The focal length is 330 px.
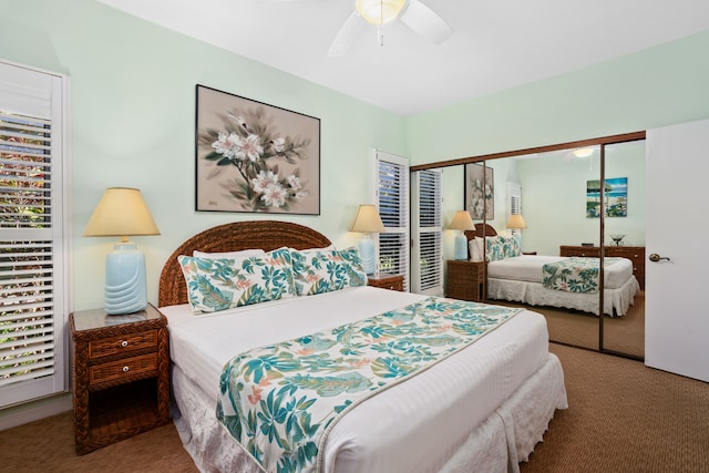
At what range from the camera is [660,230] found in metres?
2.71

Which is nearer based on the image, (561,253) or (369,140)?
(561,253)

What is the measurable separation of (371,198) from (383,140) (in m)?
0.80

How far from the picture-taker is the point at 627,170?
9.60 ft

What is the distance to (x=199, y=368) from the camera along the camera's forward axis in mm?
1640

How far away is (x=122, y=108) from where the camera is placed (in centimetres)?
230

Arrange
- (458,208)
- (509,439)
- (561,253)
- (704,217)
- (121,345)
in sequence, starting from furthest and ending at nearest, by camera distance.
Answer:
(458,208)
(561,253)
(704,217)
(121,345)
(509,439)

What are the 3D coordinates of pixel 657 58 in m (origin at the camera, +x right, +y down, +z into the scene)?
(2.53, -1.49, 2.78)

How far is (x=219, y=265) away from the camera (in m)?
2.35

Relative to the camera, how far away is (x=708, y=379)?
8.20 feet

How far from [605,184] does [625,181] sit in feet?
0.47

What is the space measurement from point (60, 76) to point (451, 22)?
2611 millimetres

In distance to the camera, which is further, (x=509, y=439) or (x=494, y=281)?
(x=494, y=281)

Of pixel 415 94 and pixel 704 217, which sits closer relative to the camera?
pixel 704 217

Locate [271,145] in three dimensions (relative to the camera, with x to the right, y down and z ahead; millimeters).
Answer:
(-761, -838, 3076)

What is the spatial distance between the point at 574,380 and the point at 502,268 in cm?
144

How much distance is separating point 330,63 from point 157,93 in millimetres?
1464

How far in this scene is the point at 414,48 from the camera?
2.77 metres

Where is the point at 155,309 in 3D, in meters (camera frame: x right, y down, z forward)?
(-1.31, 0.48, 2.20)

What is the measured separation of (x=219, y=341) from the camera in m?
1.69

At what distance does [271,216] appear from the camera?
3127 mm

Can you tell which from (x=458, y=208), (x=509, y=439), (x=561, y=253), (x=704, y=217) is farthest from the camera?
(x=458, y=208)

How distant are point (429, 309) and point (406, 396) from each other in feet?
3.81
